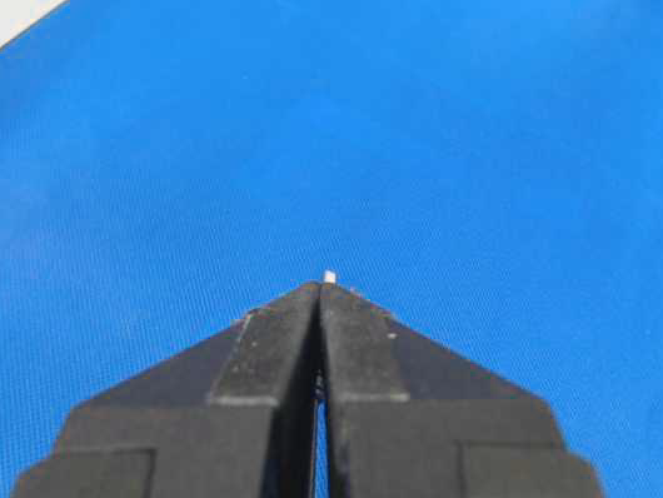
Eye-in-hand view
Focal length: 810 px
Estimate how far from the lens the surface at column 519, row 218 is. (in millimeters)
About 322 mm
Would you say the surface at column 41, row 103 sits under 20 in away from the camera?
Yes
